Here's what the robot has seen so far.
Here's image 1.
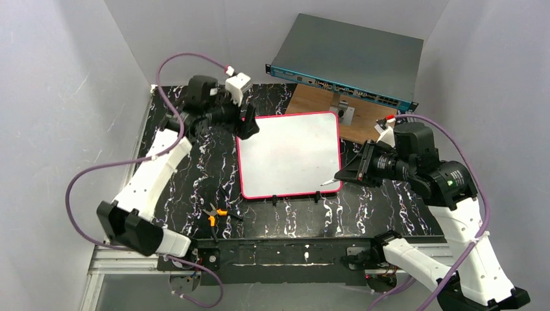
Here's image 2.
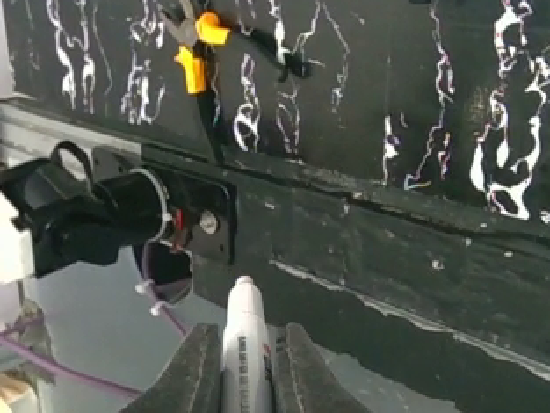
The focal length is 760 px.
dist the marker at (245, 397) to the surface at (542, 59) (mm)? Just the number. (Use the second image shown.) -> 344
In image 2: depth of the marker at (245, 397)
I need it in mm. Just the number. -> 113
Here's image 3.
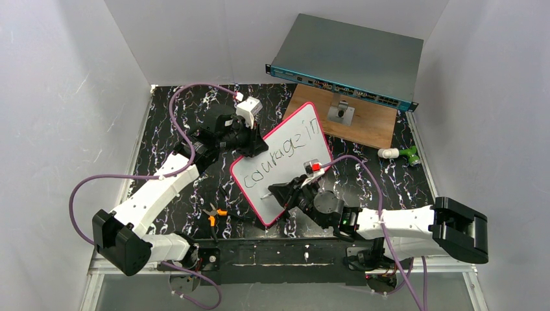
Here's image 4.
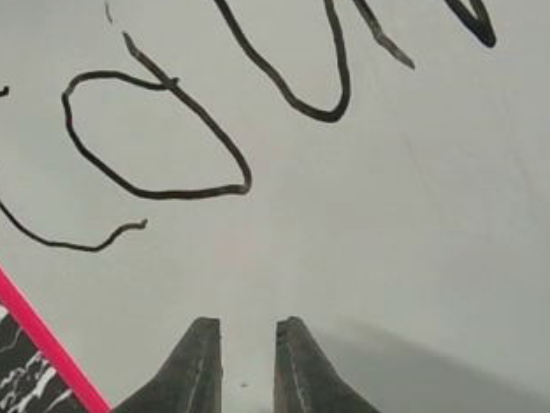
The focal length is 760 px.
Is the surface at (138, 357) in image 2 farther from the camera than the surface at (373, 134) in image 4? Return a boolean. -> true
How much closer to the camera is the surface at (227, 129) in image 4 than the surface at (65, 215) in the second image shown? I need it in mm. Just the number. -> 409
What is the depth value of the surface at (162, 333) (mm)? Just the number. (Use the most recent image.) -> 190
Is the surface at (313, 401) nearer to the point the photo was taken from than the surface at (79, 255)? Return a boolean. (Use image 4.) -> true
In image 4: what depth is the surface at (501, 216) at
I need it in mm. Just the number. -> 155
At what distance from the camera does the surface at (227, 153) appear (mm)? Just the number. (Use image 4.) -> 163
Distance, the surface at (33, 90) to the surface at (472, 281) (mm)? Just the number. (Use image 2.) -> 532
